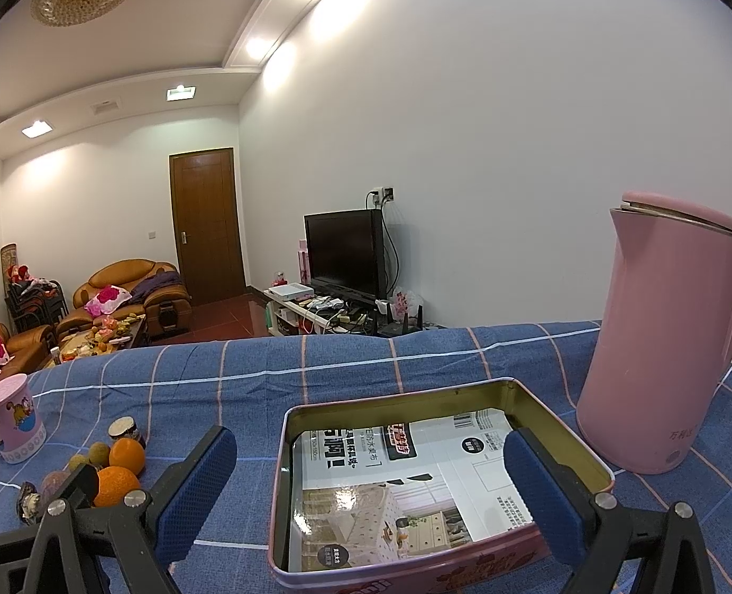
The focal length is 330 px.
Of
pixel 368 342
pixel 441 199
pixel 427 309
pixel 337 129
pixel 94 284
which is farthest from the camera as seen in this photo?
pixel 94 284

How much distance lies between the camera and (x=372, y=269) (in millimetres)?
1613

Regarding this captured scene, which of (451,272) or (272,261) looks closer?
(451,272)

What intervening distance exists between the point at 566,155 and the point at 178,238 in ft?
13.769

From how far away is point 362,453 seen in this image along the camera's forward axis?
0.244 meters

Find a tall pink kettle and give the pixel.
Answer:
(667, 337)

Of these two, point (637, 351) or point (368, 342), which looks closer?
point (637, 351)

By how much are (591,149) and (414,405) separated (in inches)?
39.74

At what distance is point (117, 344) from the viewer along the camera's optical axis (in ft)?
4.794

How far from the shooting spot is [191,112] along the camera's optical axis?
11.336ft

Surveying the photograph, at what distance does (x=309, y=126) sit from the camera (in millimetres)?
2225

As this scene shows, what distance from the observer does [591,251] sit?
0.845 m

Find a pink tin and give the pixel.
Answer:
[434,506]

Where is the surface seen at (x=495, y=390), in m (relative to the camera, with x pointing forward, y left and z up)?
(0.267, -0.116, -0.081)

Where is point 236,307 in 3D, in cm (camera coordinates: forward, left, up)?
(376.7, 158.8, -10.5)

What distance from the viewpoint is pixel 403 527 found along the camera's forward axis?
17.1cm

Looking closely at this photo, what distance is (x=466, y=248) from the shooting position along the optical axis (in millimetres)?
1288

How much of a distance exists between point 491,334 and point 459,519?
0.206 m

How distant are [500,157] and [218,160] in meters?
3.950
